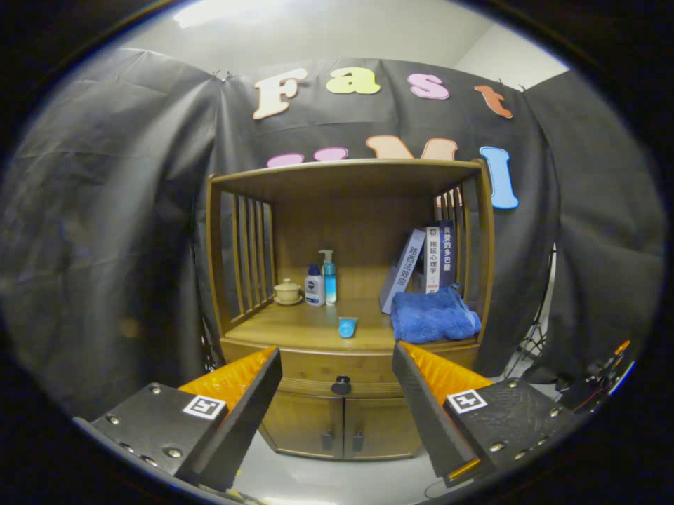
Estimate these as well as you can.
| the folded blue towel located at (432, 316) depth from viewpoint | 38.6 cm |
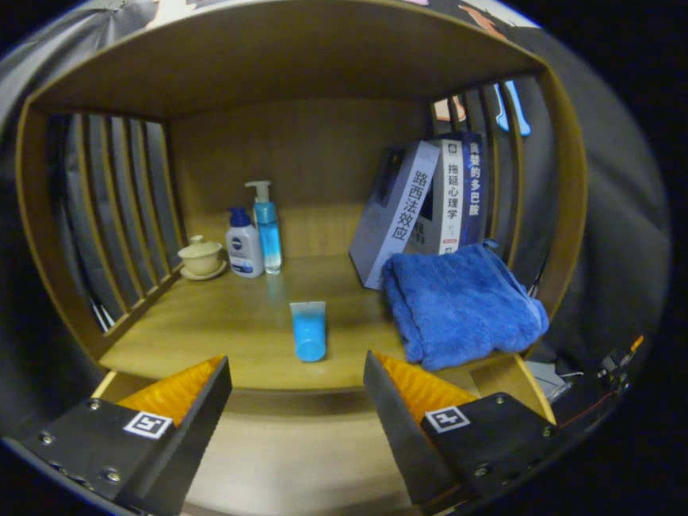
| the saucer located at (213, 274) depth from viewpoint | 41.3 cm |
